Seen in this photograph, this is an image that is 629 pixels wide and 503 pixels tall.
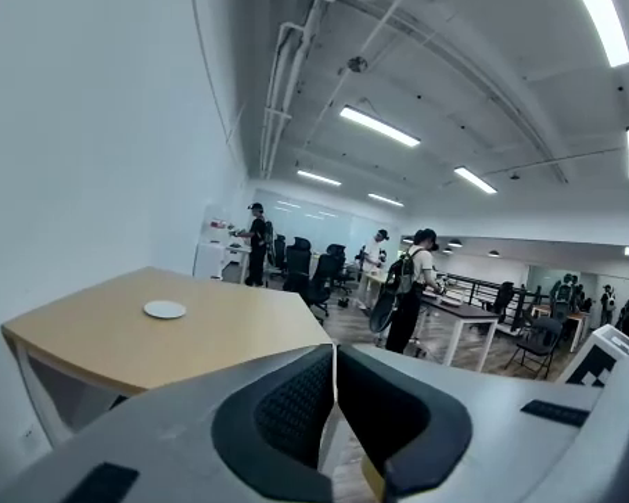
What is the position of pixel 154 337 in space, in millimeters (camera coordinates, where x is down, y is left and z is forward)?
(244, 452, 496)

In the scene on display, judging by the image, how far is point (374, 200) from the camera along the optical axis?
5.04m

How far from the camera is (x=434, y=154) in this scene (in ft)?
12.06

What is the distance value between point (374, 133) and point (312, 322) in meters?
3.97

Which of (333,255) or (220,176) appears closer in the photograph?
(220,176)

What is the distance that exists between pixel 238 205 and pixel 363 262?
2966 mm

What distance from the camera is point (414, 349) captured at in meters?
2.26

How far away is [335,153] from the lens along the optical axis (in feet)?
16.01

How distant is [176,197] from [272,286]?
9.961 feet

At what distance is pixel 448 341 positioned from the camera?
2714 mm

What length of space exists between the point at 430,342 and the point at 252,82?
14.446ft

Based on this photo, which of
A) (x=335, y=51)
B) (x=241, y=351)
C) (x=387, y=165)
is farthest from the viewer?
(x=387, y=165)

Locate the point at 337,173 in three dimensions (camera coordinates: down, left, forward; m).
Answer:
(-1.946, -0.560, 4.994)

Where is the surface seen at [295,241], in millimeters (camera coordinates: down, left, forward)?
(-131, 255, 2831)

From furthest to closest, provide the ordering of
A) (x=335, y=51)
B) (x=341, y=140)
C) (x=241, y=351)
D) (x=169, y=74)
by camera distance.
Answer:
(x=341, y=140) → (x=335, y=51) → (x=169, y=74) → (x=241, y=351)

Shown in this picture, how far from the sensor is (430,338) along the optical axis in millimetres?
2803

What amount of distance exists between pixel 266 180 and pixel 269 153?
1198mm

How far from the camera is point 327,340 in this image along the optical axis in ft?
2.53

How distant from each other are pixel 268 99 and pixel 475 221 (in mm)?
4939

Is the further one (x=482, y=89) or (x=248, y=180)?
(x=248, y=180)

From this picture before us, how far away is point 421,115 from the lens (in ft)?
8.99

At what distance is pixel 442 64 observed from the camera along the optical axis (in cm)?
166.1

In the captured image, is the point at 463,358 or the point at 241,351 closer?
the point at 241,351
